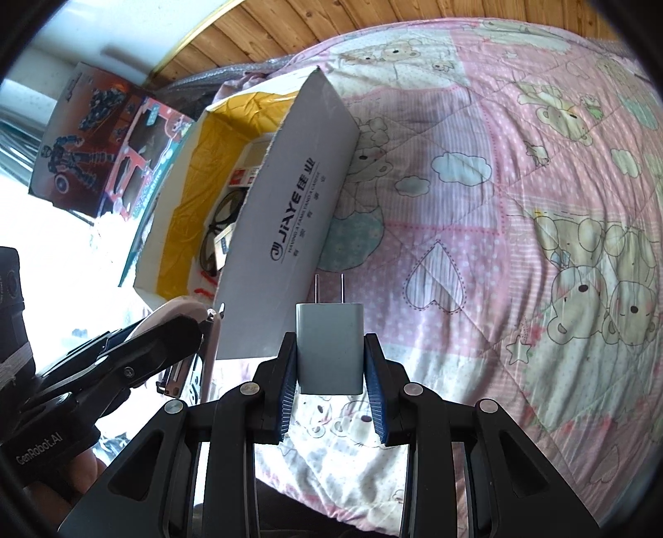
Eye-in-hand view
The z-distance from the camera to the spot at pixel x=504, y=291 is 18.1 centimetres.
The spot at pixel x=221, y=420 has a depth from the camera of 6.1 centimetres.
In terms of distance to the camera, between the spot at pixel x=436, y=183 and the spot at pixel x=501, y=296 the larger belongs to the spot at pixel x=436, y=183.
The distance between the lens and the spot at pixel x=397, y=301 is 22.7 centimetres.
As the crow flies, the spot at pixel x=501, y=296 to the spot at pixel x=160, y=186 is 62.4 centimetres.
